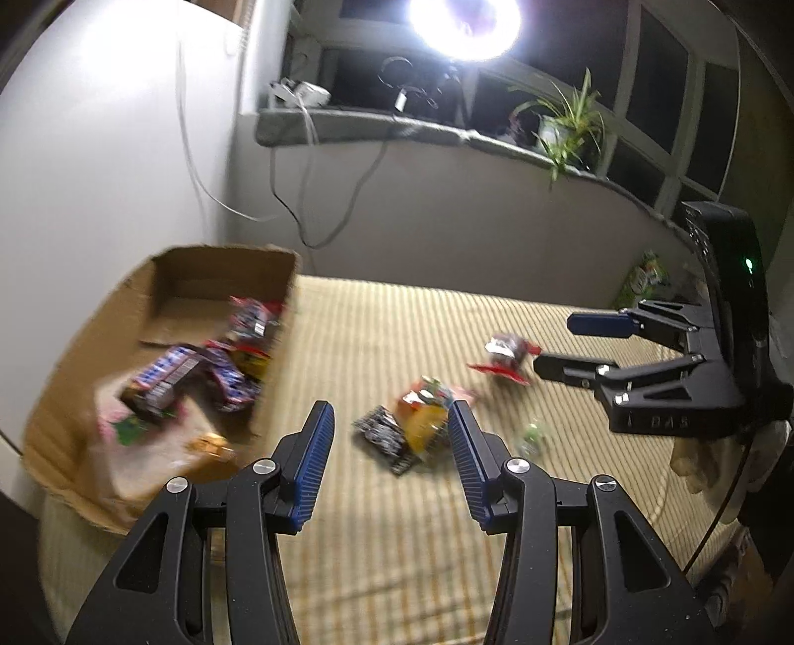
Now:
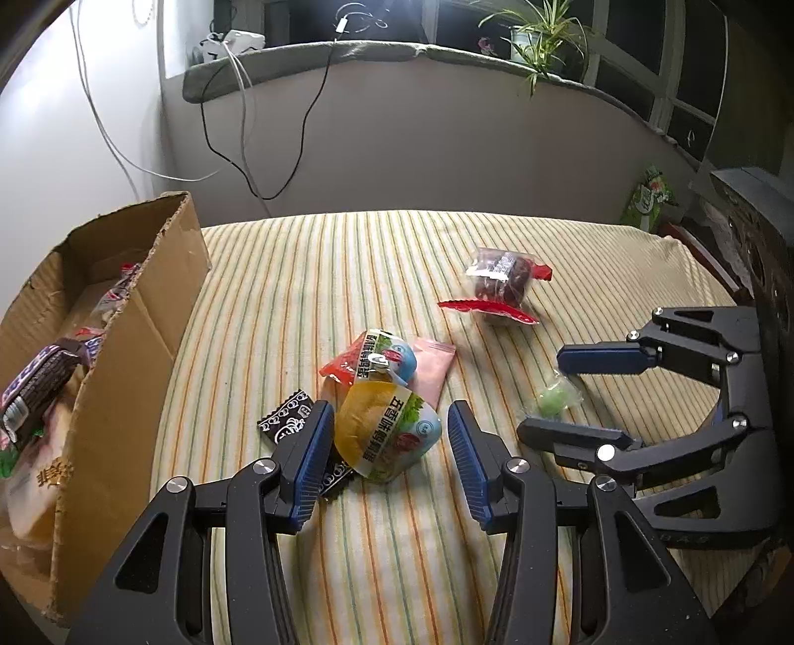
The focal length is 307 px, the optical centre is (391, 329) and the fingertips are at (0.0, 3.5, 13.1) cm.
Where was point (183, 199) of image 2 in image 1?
[295, 259]
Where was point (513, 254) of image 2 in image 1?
[518, 337]
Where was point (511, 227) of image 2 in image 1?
[518, 312]
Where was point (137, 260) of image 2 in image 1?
[246, 294]
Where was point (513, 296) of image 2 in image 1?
[515, 366]
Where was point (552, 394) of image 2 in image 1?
[532, 428]
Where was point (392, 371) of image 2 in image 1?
[442, 402]
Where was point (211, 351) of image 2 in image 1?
[312, 376]
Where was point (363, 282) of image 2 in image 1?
[416, 343]
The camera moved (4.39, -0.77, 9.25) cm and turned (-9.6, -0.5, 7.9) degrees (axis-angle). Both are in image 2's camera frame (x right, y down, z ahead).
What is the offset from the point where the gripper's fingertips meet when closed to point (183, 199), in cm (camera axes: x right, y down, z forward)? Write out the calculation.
Match in image 1: (295, 259)
Lens distortion: too large to triangulate
Depth by eye ≈ 16.4 cm
Right of the camera ≈ -14.5 cm
Down from the camera ≈ -9.1 cm
From the fingertips = (right, down, depth) − fingertips = (-14.5, -9.1, 16.4) − (0.0, 3.5, 13.1) = (-14.5, -12.6, 3.3) cm
Would closing now pinch that exact spot? no
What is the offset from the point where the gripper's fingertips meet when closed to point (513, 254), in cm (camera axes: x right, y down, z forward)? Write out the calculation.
Match in image 1: (518, 337)
Lens distortion: too large to triangulate
Depth by eye ≈ 17.7 cm
Right of the camera ≈ 7.7 cm
Down from the camera ≈ -4.7 cm
From the fingertips = (right, down, depth) − fingertips = (7.7, -4.7, 17.7) − (0.0, 3.5, 13.1) = (7.7, -8.2, 4.6) cm
Would closing now pinch that exact spot? no
